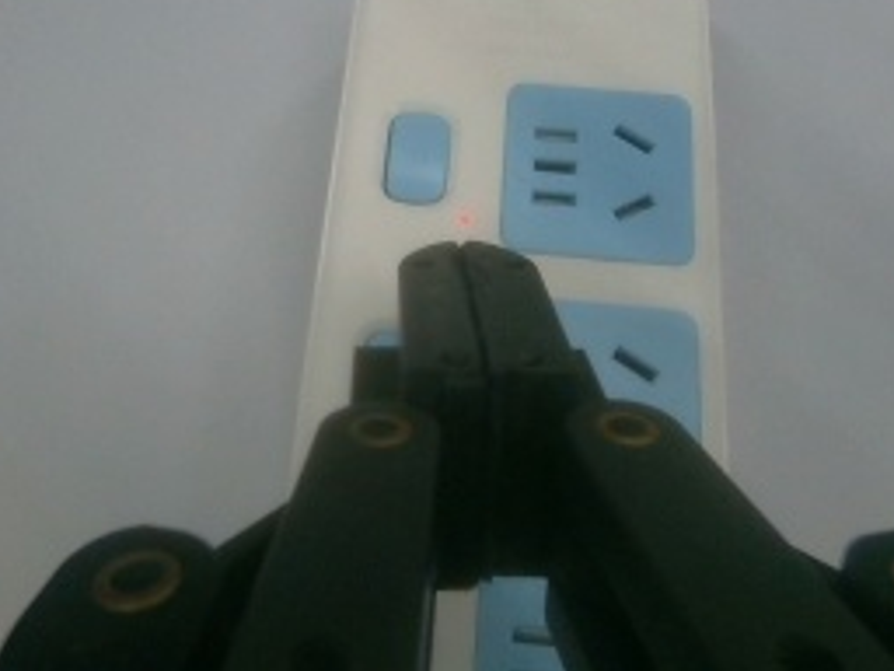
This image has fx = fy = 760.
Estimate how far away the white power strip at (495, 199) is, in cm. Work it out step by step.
Actual span ~ 7.1 cm
Endpoints: (325, 203), (713, 196)
Span in the image = sqrt((713 - 325)**2 + (203 - 196)**2) = 388 px
Distance from the camera = focal length * actual span / span in the image = 760 * 7.1 / 388 = 13.9 cm
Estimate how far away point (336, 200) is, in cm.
14.0
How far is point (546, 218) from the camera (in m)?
0.14
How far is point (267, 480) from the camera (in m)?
0.15
